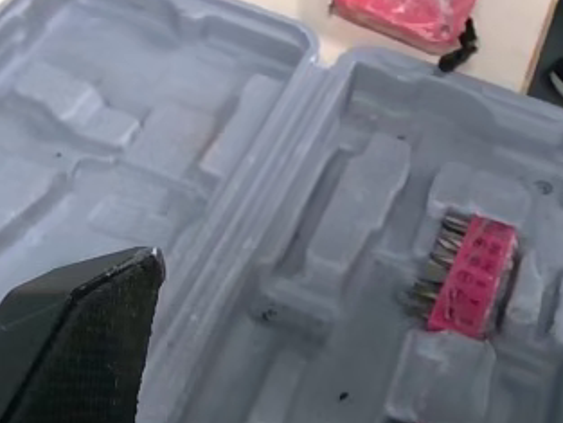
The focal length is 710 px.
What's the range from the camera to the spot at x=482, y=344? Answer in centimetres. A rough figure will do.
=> 21 cm
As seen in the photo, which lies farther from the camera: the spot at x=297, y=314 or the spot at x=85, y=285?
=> The spot at x=297, y=314
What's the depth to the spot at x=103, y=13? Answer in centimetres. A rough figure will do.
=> 31 cm
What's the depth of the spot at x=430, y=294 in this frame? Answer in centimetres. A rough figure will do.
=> 23 cm
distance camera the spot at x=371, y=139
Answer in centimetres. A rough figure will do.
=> 27 cm
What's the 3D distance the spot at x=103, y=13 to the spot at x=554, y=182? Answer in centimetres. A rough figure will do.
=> 20 cm
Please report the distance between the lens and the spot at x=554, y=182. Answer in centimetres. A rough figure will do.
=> 27 cm
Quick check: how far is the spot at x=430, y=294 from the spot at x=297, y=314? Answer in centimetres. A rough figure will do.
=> 4 cm
